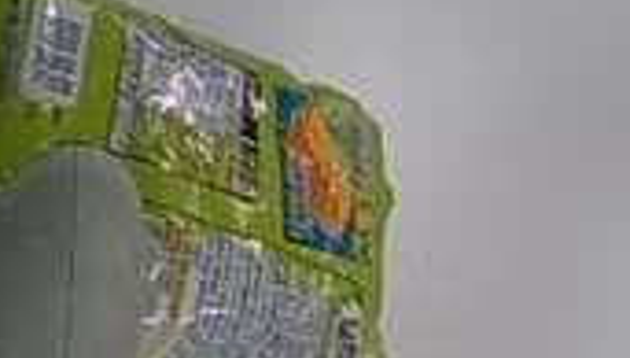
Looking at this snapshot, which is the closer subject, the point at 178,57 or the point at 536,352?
the point at 178,57

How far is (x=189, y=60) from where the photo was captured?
1.019 feet

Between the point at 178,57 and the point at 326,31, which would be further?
the point at 326,31

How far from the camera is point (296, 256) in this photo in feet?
1.046

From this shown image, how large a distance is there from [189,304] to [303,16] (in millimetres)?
209

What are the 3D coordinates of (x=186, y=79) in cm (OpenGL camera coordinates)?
(-5.0, 3.7, -30.6)

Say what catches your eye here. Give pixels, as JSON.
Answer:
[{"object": "scanner", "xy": [71, 282]}]

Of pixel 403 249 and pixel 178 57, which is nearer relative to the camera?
pixel 178 57

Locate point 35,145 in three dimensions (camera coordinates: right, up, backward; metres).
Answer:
(-0.095, 0.012, -0.262)

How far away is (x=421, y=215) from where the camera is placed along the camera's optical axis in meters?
0.457

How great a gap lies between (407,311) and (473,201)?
0.091 metres

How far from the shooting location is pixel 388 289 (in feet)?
1.396

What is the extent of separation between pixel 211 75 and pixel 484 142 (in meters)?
0.239

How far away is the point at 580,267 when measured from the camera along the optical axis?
53.4cm

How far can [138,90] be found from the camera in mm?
289

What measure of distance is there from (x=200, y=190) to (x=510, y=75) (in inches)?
12.04

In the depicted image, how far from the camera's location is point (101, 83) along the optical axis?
28.0cm

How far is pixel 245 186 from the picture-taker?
1.015ft
